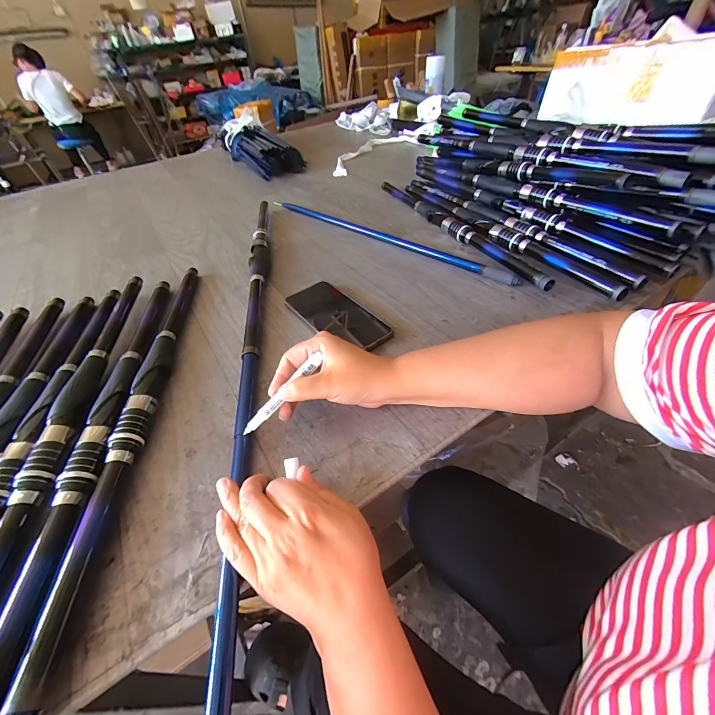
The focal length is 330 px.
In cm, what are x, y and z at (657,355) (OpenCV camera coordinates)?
(23.2, -0.2, 25.1)

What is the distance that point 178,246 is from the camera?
2.157ft

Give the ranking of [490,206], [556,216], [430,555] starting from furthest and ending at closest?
[490,206]
[556,216]
[430,555]

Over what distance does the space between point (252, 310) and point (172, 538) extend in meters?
0.285

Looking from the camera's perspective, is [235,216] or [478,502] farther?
[235,216]

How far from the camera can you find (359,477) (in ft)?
0.931

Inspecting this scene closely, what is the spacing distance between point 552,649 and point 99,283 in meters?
0.840

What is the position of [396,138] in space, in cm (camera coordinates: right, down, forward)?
(13.6, -77.3, 115.0)

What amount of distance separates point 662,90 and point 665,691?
916 mm

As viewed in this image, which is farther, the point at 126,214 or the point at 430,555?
the point at 126,214

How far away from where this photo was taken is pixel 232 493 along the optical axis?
260mm

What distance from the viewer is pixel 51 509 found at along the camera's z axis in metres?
0.264

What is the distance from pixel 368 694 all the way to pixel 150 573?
0.175 metres

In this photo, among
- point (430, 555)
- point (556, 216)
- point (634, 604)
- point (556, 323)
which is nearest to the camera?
point (634, 604)

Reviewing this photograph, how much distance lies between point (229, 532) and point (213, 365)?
0.724 ft

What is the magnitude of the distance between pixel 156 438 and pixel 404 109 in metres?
1.448

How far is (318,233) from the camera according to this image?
2.152 ft

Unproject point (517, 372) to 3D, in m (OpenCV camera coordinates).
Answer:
(0.140, 0.013, 0.285)

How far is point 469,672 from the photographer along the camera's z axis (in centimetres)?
74.3

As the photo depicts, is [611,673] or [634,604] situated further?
[634,604]

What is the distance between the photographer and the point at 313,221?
2.255 ft

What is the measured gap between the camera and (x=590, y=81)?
711 millimetres

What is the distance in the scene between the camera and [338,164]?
0.953m
